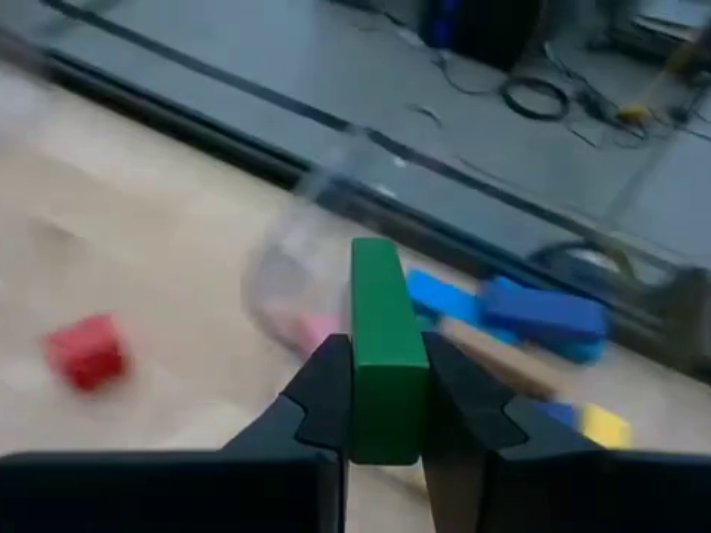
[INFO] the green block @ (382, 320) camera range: 10.2 cm
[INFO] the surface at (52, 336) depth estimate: 23.2 cm
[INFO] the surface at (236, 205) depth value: 34.6 cm
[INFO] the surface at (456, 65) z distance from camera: 215.4 cm
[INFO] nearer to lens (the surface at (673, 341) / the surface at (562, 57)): the surface at (673, 341)
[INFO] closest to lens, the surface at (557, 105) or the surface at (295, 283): the surface at (295, 283)
